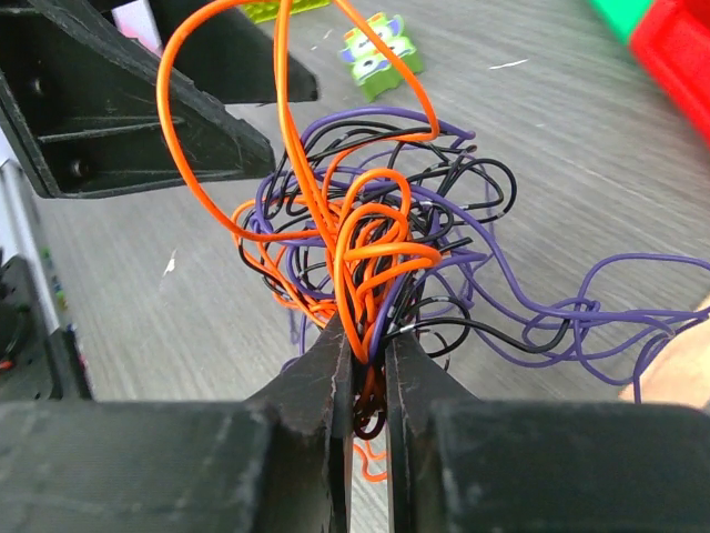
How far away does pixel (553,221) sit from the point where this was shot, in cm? Estimated at 25.4 cm.
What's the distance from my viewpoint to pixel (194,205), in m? Roughly 0.408 m from the viewpoint.
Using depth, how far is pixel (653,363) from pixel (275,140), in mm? About 314 mm apart.
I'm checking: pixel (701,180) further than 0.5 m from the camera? no
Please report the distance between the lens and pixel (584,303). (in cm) The depth is 22.0 cm.
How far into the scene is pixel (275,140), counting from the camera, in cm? Estimated at 39.8 cm.
